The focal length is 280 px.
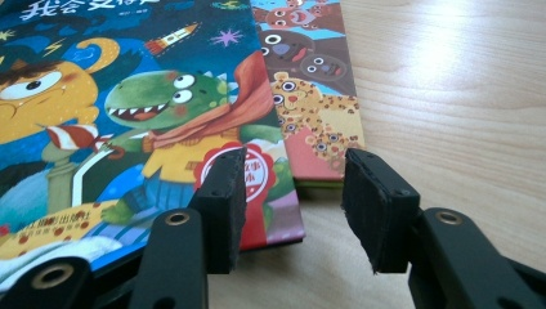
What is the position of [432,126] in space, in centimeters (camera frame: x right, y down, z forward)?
(10.0, -1.7, 17.4)

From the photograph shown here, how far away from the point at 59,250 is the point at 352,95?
6.37 inches

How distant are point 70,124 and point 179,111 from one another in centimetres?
6.1

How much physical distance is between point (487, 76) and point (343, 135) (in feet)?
0.43

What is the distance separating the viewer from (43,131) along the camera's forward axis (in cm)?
15.2

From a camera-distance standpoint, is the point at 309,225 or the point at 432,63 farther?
the point at 432,63

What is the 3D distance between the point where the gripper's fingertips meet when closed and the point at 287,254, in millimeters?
47

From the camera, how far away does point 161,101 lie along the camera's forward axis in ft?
0.53

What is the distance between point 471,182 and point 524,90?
3.60 inches

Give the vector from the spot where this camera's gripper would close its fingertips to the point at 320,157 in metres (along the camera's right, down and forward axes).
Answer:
(0.016, -0.005, 0.032)

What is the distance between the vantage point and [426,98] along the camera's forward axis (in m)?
0.19

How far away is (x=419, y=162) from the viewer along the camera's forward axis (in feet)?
0.52

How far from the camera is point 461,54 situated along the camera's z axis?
213 mm

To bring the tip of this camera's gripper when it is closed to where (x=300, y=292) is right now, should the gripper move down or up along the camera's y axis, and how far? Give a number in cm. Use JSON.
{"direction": "down", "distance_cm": 5.5}

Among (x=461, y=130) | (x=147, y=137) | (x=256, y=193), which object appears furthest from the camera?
(x=461, y=130)

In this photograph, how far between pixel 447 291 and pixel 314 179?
3.51 inches

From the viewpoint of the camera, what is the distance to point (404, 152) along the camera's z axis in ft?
0.54

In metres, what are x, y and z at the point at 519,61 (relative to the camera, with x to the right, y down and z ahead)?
(0.181, -0.068, 0.203)

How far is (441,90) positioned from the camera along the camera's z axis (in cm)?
19.2

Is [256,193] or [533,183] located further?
[533,183]

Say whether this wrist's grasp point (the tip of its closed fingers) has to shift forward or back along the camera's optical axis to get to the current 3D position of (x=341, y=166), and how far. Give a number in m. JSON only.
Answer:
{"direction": "forward", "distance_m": 0.028}

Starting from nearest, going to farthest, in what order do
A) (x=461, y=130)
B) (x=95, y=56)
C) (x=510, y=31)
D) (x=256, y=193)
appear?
(x=256, y=193) → (x=461, y=130) → (x=95, y=56) → (x=510, y=31)

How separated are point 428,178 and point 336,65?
9.0 centimetres

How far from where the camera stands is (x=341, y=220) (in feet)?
0.47

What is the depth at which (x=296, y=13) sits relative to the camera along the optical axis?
225mm

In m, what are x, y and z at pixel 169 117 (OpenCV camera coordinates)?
(-0.056, -0.020, 0.153)

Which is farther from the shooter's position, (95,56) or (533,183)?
(95,56)
